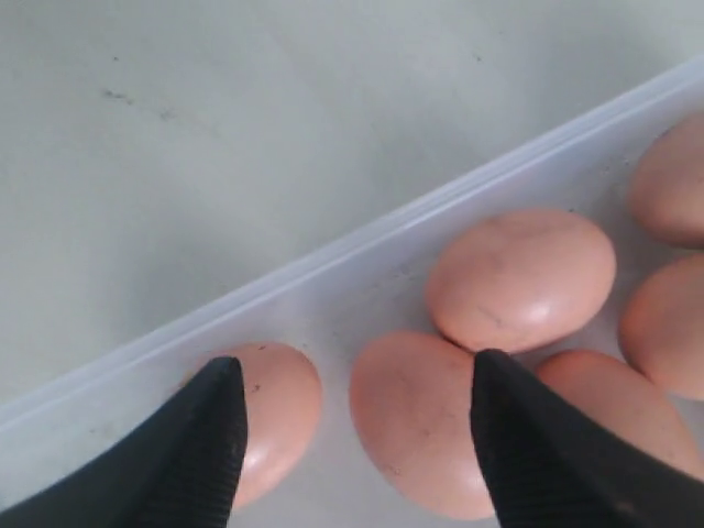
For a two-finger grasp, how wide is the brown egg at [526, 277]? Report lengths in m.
0.038 metres
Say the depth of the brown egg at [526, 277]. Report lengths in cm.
15.1 centimetres
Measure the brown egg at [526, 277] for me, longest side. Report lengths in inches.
2.2 inches
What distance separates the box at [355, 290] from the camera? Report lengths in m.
0.203 metres
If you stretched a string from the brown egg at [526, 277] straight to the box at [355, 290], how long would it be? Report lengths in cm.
7.0 centimetres
